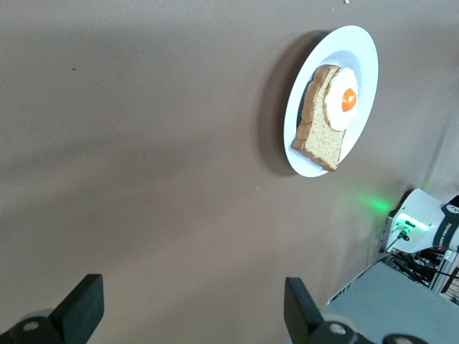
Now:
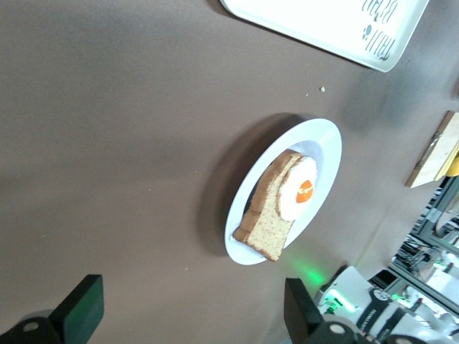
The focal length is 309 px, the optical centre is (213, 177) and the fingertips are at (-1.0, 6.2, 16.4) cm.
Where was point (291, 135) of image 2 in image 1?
[323, 46]
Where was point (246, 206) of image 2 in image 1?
[298, 120]
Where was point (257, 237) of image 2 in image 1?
[313, 145]
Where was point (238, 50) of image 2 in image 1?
out of view
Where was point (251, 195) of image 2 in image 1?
[300, 110]
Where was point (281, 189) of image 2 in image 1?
[326, 100]
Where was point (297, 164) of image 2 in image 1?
[336, 74]
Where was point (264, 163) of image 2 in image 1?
[305, 77]
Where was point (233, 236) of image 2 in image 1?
[292, 147]
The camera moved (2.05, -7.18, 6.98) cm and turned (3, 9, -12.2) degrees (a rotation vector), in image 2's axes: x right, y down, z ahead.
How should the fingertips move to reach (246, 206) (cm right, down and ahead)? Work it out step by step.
In image 1: (298, 120)
Lens distortion: small
Corrected for the turn = (298, 120) rotated by (-3, -9, 12.2) degrees = (255, 151)
Disparity in y = 151 - 206 = -55 px
Pixels from centre = 151 - 177 = -26 px
Depth = (focal length × move down - pixels from centre × move ahead) / disparity = (309 × (-7.18) - (-26) × 6.98) / (-55) = (-2218.62 - (-181.48)) / (-55) = -2037.14 / (-55) = 37.0 cm
Right of the camera = (x - centre x) × depth / focal length = (246 - 213) × 37.0 / 309 = 4.0 cm
Down from the camera = (y - centre y) × depth / focal length = (206 - 177) × 37.0 / 309 = 3.5 cm
From the fingertips = (right, down, depth) - fingertips = (4.0, 3.5, 37.0) - (-1.0, 6.2, 16.4) = (5.0, -2.7, 20.6) cm
Between the fingers? no
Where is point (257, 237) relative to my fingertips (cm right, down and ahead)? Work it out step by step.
In image 1: (313, 145)
Lens distortion: small
Corrected for the turn = (313, 145) rotated by (-3, -9, 12.2) degrees = (264, 178)
Disparity in y = 178 - 237 = -59 px
Pixels from centre = 178 - 177 = 1 px
Depth = (focal length × move down - pixels from centre × move ahead) / disparity = (309 × (-7.18) - 1 × 6.98) / (-59) = (-2218.62 - 6.98) / (-59) = -2225.6 / (-59) = 37.7 cm
Right of the camera = (x - centre x) × depth / focal length = (257 - 213) × 37.7 / 309 = 5.4 cm
Down from the camera = (y - centre y) × depth / focal length = (237 - 177) × 37.7 / 309 = 7.3 cm
From the fingertips = (right, down, depth) - fingertips = (5.4, 7.3, 37.7) - (-1.0, 6.2, 16.4) = (6.4, 1.1, 21.3) cm
Between the fingers? no
